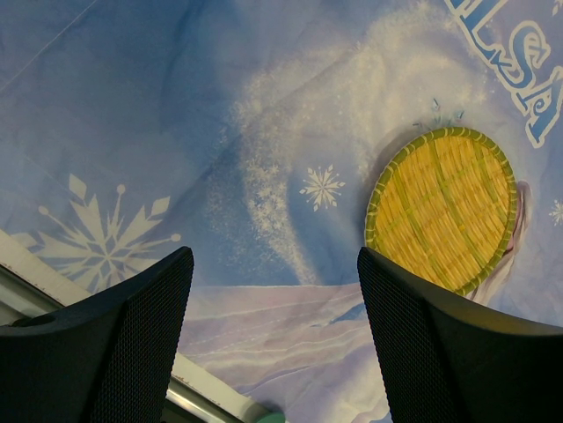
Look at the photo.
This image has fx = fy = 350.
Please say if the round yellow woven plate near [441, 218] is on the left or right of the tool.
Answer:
Right
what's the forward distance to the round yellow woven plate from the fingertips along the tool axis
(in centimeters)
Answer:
~13.5 centimetres
